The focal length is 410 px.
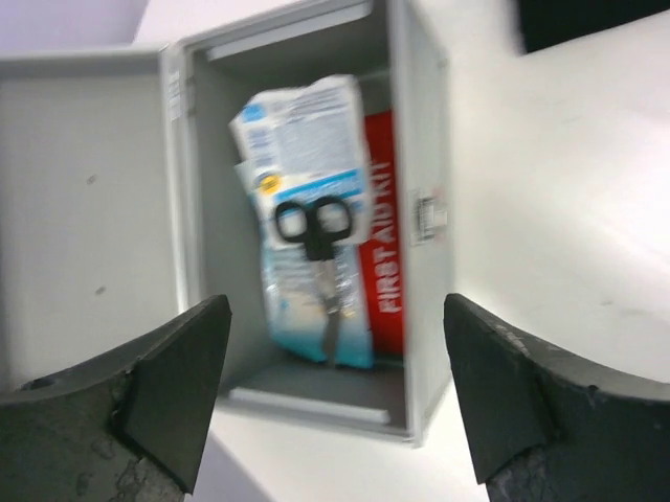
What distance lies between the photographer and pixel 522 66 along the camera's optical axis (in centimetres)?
28.9

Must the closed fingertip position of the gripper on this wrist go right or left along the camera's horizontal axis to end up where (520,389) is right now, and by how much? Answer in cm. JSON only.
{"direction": "right", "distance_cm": 4.1}

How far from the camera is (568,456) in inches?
2.68

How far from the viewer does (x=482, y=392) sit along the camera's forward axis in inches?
4.31

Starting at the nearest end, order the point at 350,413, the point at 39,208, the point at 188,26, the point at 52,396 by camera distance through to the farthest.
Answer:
the point at 52,396, the point at 350,413, the point at 39,208, the point at 188,26

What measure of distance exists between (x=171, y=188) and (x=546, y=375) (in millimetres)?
264

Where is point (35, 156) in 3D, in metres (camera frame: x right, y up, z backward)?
(-0.238, 0.073, -0.315)

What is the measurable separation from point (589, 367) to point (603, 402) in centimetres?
2.5

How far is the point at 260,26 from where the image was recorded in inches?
9.65

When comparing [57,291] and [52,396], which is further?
[57,291]

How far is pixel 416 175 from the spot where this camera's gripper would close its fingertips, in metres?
0.10

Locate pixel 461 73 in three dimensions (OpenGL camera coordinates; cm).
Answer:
(9.1, 13.4, -30.7)

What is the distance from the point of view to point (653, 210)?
0.865 feet

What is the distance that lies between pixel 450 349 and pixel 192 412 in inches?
3.32

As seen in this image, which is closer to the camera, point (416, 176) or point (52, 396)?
point (52, 396)

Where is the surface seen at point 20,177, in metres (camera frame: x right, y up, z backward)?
(-0.252, 0.057, -0.317)

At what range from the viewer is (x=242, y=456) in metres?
0.43

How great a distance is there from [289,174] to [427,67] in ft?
0.38

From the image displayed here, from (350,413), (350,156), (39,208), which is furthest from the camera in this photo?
(39,208)

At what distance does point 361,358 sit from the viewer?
1.060 feet

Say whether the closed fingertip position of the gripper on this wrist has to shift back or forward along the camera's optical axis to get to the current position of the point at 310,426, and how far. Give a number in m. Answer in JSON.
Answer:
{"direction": "forward", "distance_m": 0.102}

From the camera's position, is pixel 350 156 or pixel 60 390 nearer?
pixel 60 390

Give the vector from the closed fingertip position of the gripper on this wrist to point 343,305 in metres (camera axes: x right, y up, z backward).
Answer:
(0.004, -0.024, -0.169)

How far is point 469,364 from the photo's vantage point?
0.12 m

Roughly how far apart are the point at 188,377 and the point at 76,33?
466 mm

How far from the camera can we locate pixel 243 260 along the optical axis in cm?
32.3

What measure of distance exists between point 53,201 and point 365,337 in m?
0.27
